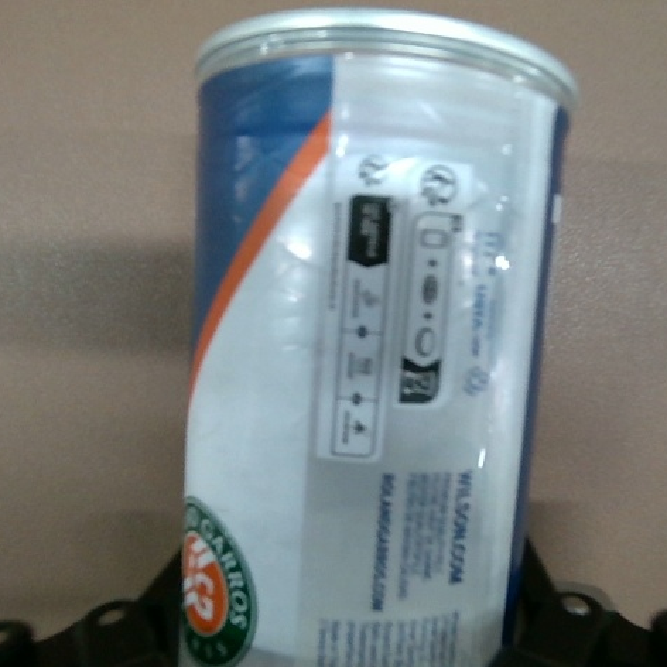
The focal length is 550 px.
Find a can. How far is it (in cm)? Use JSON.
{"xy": [382, 147], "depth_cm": 8.6}
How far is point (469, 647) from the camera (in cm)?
10.6
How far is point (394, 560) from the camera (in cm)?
9.6
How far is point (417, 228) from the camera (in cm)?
8.9
